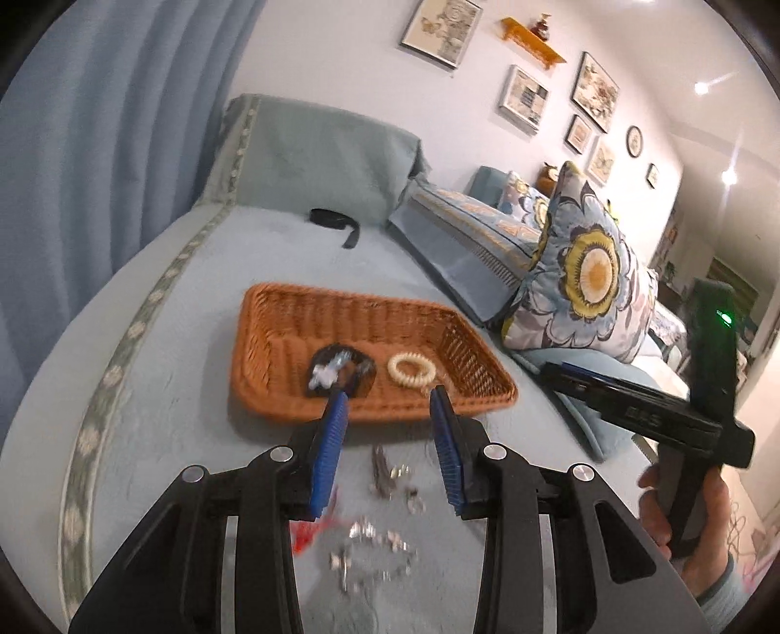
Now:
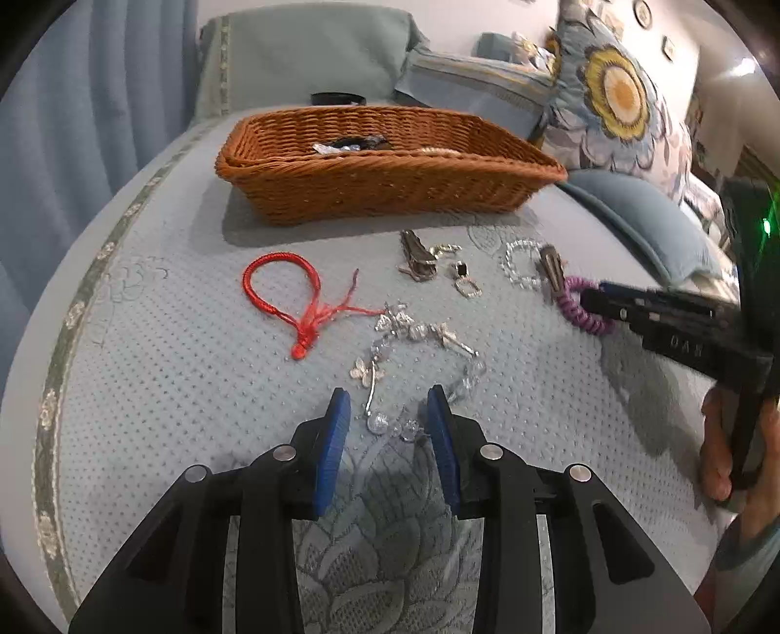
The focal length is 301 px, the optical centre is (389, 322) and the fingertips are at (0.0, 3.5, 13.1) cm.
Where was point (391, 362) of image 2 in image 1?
[358, 558]
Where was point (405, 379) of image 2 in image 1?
[366, 569]
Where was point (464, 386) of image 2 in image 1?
[406, 571]
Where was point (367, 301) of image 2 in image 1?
[342, 515]
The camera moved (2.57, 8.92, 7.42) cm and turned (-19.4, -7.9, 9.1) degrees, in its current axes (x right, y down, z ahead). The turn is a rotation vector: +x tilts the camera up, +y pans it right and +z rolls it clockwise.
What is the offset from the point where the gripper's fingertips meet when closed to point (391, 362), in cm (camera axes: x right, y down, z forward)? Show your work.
Match in image 1: (358, 558)
Lens distortion: too large to triangulate
Depth: about 14.3 cm
Right of the camera = (x - centre x) * depth / focal length = (391 - 389) * 14.3 / 301 = 0.1 cm
Down from the camera = (y - centre y) * depth / focal length = (362 - 322) * 14.3 / 301 = 1.9 cm
From the fingertips = (right, down, depth) - fingertips = (0.1, 1.9, 14.3) - (0.0, 3.5, 13.1) = (0.1, -1.6, 1.2) cm
Between the fingers? no
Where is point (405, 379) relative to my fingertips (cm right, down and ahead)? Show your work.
Match in image 1: (366, 569)
Lens distortion: too large to triangulate
Depth: about 13.8 cm
Right of the camera = (x - centre x) * depth / focal length = (405 - 389) * 13.8 / 301 = 0.7 cm
Down from the camera = (y - centre y) * depth / focal length = (379 - 322) * 13.8 / 301 = 2.6 cm
From the fingertips = (right, down, depth) - fingertips = (0.7, 2.6, 13.8) - (0.0, 3.5, 13.1) = (0.7, -0.9, 0.7) cm
Between the fingers? maybe
